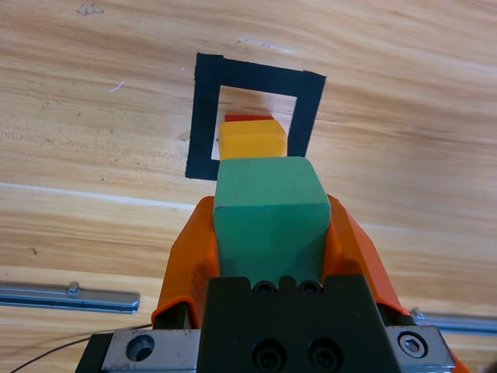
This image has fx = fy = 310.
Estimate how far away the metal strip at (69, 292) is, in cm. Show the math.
True size ~ 2.5 cm
Opposite edges: (69, 309), (70, 283)
Size in pixels = sqrt((70 - 69)**2 + (309 - 283)**2) = 26 px
Depth = focal length * true size / size in pixels = 310 * 2.5 / 26 = 29.8 cm
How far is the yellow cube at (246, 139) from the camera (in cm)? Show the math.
True size ~ 3.9 cm
Opposite edges: (219, 141), (286, 137)
Size in pixels = sqrt((286 - 219)**2 + (141 - 137)**2) = 67 px
Depth = focal length * true size / size in pixels = 310 * 3.9 / 67 = 18.0 cm
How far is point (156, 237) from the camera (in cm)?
29.7
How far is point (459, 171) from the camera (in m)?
0.29
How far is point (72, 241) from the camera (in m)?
0.29
